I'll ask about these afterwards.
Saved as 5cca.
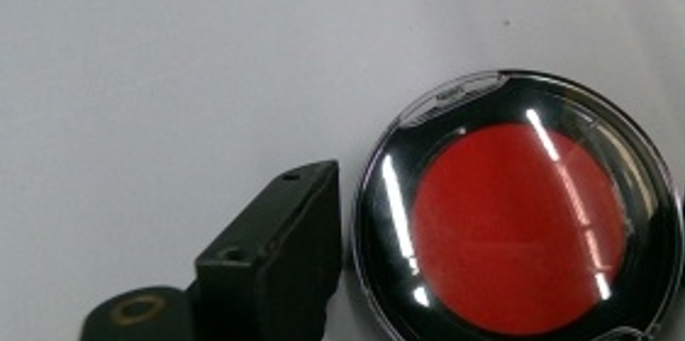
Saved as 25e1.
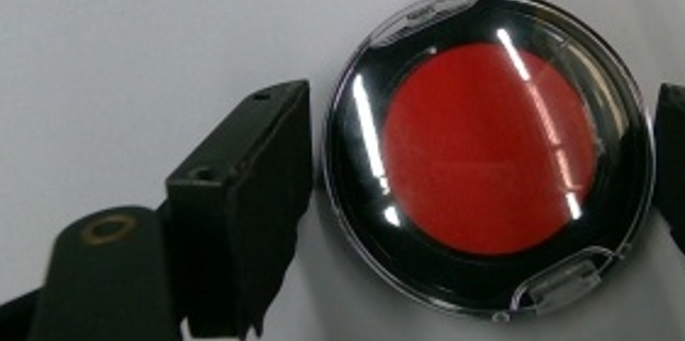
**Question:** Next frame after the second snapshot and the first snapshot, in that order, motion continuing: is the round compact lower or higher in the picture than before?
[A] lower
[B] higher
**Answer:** [A] lower

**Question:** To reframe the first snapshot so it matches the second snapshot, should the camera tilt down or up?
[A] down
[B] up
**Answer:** [A] down

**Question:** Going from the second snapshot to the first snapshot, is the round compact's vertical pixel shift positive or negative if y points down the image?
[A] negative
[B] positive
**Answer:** [B] positive

